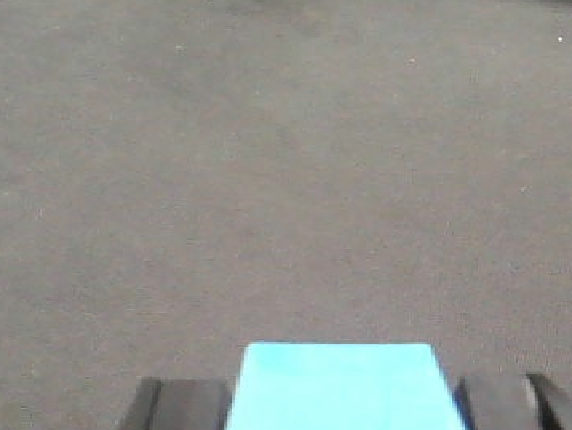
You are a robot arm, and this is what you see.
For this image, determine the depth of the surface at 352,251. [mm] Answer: 630mm
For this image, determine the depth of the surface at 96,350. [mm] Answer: 560mm
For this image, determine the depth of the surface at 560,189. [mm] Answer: 682mm
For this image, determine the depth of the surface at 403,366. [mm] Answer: 111mm
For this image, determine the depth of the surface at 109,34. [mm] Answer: 899mm
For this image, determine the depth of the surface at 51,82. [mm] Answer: 827mm
